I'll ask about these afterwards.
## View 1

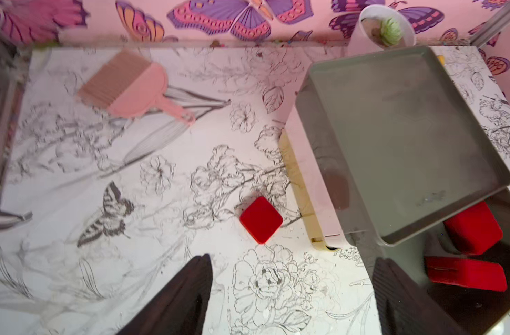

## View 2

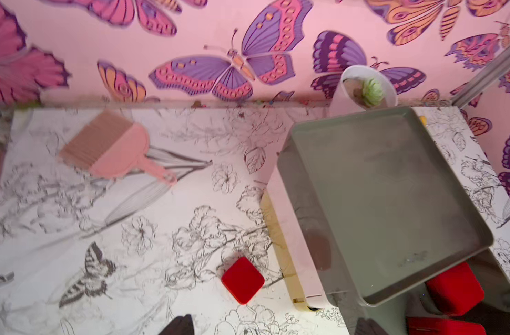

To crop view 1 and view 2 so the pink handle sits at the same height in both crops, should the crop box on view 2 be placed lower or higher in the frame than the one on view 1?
Lower
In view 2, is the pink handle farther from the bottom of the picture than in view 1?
No
